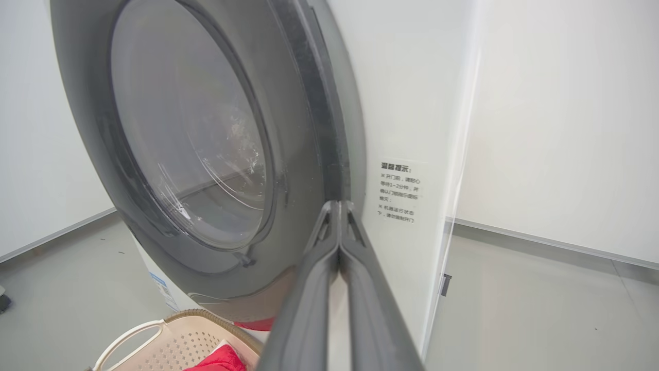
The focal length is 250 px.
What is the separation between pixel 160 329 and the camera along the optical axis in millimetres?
429

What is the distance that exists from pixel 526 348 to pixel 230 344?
55.7cm

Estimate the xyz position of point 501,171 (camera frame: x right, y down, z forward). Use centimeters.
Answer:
(47.6, -9.5, 69.1)

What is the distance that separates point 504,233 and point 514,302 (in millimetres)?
264

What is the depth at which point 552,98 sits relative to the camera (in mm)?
570

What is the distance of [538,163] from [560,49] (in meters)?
0.26

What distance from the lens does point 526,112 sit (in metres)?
0.61

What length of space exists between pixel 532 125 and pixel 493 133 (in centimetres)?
8.6

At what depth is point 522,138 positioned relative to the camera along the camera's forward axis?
0.63 meters

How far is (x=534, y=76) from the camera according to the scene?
0.57 meters

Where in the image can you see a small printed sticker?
[399, 193]

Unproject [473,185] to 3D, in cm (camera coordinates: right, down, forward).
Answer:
(42.6, -6.0, 74.1)

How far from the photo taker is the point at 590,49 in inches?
19.68

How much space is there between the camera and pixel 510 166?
0.67 meters

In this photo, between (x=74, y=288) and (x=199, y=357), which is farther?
(x=74, y=288)

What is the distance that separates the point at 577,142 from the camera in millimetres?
582

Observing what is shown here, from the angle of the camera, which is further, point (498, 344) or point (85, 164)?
point (85, 164)
